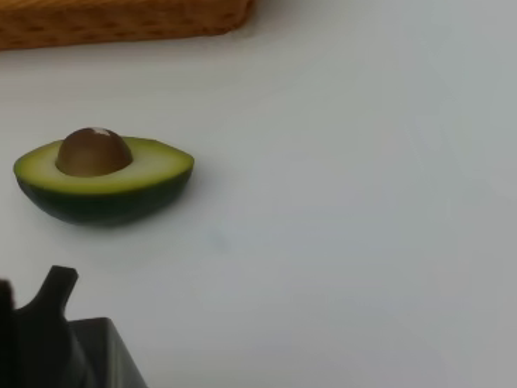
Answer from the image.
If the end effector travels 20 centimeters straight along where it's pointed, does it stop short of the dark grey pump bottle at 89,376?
no

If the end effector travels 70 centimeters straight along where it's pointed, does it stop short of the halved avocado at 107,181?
no

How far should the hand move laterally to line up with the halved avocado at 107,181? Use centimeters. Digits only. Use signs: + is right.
-9.5

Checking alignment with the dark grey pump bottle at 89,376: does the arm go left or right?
left

